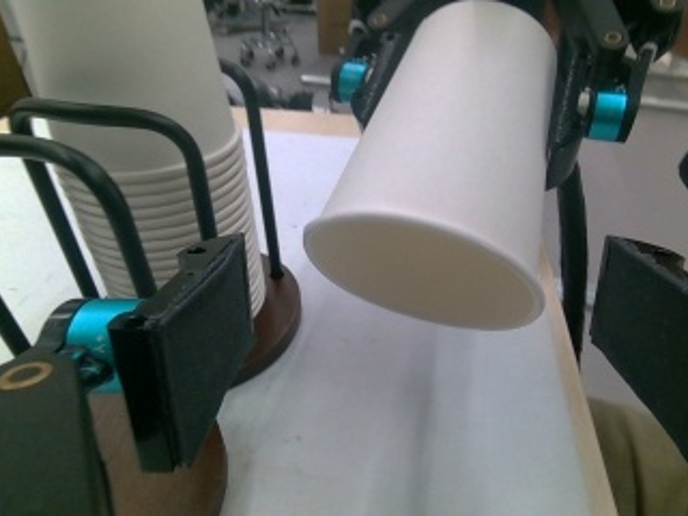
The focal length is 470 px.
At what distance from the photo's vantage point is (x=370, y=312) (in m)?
0.270

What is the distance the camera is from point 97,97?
0.164 meters

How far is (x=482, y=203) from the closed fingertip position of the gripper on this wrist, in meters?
0.025

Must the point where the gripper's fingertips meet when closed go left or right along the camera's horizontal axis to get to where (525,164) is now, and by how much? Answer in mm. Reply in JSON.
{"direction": "right", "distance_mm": 30}

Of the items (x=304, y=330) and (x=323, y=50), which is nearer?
(x=304, y=330)

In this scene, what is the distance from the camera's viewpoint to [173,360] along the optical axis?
0.073 metres

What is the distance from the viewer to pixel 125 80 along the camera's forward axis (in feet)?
0.536

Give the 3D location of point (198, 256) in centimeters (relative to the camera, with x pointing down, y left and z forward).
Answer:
(0.0, 2.9, 9.5)

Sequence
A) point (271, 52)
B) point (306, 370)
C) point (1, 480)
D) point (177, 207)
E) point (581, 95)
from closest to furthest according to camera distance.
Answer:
point (1, 480) < point (581, 95) < point (177, 207) < point (306, 370) < point (271, 52)

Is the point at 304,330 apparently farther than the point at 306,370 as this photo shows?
Yes

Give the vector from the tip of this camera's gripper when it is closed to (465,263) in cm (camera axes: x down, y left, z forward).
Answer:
(-0.6, -1.1, 0.0)

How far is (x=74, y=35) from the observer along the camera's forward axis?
158 mm

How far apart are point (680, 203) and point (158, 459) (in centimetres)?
237.9

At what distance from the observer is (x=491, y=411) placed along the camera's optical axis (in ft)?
0.699

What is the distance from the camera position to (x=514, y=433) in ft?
0.668

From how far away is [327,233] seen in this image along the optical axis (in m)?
0.123

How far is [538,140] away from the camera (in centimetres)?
13.1

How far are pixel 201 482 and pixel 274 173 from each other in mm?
287

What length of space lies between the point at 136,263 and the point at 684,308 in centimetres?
14.3

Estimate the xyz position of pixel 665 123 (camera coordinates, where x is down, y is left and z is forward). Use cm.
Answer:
(-81.8, -195.3, 267.0)

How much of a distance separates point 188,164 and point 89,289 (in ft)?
0.312

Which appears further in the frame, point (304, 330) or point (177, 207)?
point (304, 330)

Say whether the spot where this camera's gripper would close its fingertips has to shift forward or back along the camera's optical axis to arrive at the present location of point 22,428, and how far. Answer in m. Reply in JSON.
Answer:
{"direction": "back", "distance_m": 0.056}

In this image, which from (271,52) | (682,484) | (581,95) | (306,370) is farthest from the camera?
(271,52)

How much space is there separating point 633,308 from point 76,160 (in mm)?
146

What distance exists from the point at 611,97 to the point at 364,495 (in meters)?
0.169

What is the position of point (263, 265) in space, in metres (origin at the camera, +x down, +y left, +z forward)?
(0.005, 0.048, 0.286)
